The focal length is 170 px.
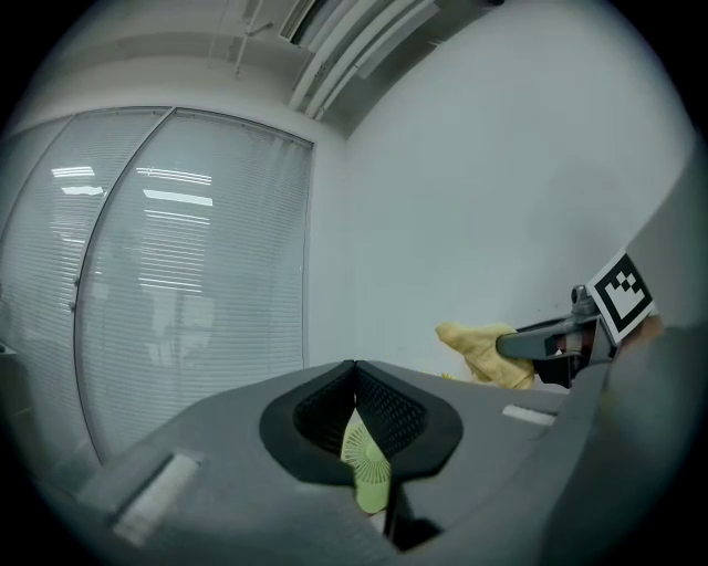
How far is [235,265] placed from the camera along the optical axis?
623 mm

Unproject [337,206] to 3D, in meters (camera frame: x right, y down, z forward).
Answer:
(-0.103, -0.481, 1.003)

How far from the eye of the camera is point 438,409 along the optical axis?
1.99 inches

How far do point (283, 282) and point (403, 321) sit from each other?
55.2cm

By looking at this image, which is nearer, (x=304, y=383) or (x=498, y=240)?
(x=304, y=383)

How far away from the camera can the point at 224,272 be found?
0.590 metres

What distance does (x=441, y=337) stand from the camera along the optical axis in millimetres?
225

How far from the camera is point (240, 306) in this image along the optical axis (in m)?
0.604

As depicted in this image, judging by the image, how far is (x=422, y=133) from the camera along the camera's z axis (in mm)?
618

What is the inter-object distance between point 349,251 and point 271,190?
55.5 cm

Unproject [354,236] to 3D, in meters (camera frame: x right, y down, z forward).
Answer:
(0.002, -0.271, 0.967)

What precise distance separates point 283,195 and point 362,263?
1.911ft

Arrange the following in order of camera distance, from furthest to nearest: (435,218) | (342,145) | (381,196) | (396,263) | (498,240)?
(342,145)
(381,196)
(396,263)
(435,218)
(498,240)

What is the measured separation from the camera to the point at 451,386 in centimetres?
6.5

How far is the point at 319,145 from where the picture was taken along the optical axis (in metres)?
1.047

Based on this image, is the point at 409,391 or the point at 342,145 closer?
the point at 409,391

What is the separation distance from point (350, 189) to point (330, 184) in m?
0.146

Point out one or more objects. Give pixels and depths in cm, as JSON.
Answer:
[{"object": "cloth", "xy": [488, 353], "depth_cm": 17.3}]
